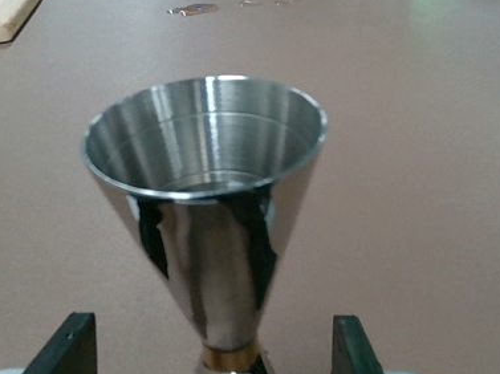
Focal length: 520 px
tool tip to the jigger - 73 millimetres
